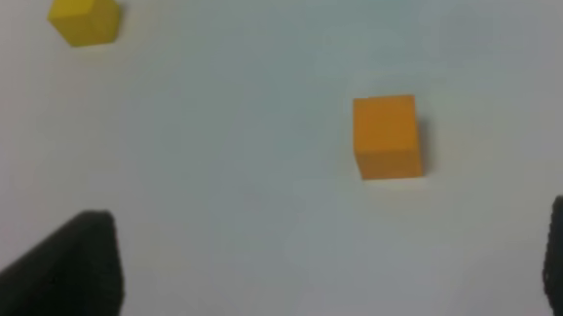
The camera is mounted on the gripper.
> Please indicate whether the orange cube near x=387, y=150 is to the left or right of the robot's gripper in the image.
right
> Is it true that advancing the gripper 5 inches would make its fingertips undershoot the orange cube near x=387, y=150?
Yes.
> Left or right: which way does the yellow cube near x=84, y=14 travel to reach the orange cube near x=387, y=150 in this shot?
right
> Moving the yellow cube near x=84, y=14 toward the orange cube near x=387, y=150: up or down, as seen in the picture?
down
